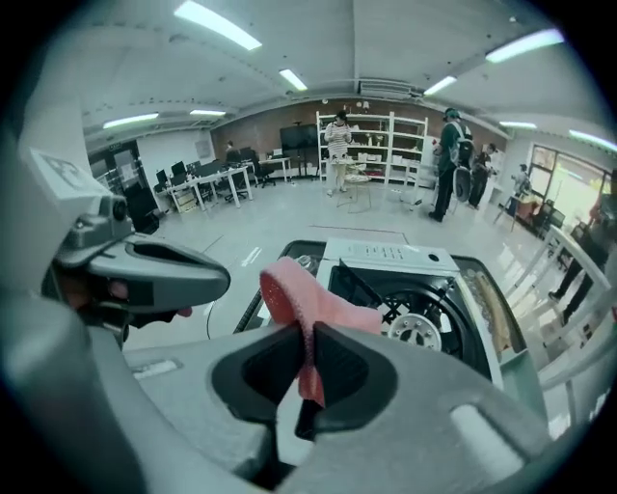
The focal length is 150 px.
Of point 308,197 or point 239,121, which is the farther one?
point 239,121

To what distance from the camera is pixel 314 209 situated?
7.695ft

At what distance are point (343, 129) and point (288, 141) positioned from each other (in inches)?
95.59

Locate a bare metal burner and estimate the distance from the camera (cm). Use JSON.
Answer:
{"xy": [416, 331], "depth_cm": 14.0}

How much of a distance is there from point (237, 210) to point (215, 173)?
90.1cm

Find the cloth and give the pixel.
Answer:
(318, 306)

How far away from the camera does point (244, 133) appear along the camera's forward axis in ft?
13.261

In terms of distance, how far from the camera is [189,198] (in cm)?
330.5

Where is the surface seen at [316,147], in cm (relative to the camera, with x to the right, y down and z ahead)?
(21.0, -314.7, 391.6)

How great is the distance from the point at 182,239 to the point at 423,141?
232.12 inches

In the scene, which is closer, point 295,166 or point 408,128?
point 408,128

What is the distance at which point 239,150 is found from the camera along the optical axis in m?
4.297

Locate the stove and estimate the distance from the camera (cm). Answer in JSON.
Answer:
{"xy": [386, 257], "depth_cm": 23.6}

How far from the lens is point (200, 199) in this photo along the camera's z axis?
2910 mm

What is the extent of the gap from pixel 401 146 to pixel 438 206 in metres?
2.772

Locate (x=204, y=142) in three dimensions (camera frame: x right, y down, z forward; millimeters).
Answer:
(-4057, -4151, 4120)

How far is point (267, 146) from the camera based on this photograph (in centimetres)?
418.7

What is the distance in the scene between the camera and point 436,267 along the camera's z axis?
204mm

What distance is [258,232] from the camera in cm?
191.8

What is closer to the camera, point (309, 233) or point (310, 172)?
point (309, 233)
